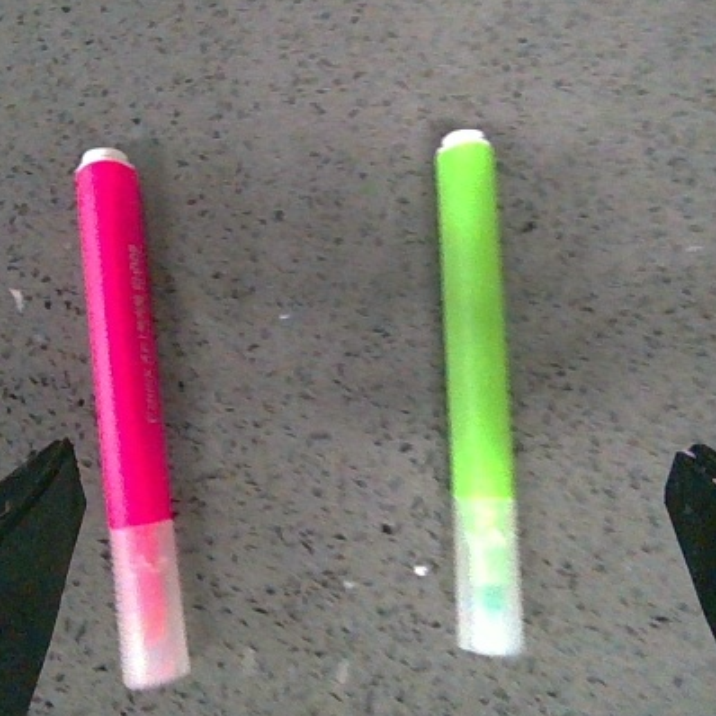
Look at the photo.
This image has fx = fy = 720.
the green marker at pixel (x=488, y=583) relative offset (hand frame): Right by 1.4 inches, down by 2.8 inches and forward by 1.4 inches
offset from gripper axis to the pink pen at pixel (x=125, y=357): Left by 2.0 inches and down by 1.1 inches
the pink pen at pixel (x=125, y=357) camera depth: 6.8 inches
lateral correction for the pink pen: Left
